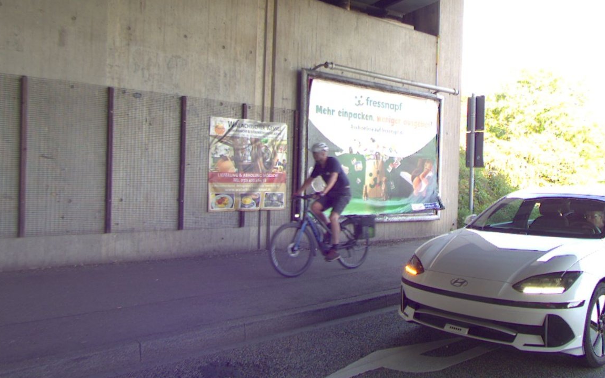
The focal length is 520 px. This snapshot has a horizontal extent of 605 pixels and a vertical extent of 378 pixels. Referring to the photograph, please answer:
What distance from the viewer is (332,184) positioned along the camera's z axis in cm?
709

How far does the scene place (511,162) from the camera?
47.4 metres

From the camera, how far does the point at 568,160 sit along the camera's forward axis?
154 feet

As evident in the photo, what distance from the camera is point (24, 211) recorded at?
709 centimetres

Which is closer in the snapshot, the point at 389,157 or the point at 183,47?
the point at 183,47

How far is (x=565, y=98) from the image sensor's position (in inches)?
2057

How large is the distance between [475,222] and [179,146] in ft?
15.3

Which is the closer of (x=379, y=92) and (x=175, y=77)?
(x=175, y=77)

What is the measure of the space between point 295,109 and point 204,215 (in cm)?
247

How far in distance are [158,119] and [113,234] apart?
1.74 meters

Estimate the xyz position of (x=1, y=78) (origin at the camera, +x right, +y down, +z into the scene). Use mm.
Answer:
(-3762, -1351, 6942)

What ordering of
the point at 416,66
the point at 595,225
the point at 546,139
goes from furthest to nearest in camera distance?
the point at 546,139 → the point at 416,66 → the point at 595,225

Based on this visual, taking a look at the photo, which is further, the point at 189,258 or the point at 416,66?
the point at 416,66

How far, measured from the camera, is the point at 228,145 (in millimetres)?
8730

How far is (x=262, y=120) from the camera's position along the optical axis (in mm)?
9090

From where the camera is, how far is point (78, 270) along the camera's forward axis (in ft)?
23.4

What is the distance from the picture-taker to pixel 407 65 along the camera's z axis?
11.1m

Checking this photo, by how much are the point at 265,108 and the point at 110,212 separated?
305 centimetres

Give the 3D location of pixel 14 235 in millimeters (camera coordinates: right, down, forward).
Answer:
(-3654, 562, 7088)

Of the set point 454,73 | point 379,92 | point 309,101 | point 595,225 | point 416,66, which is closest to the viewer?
point 595,225

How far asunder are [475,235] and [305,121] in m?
4.94

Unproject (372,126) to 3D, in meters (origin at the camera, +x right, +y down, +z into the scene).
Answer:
(1.43, -1.20, 10.39)

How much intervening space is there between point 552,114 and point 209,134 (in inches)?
2098
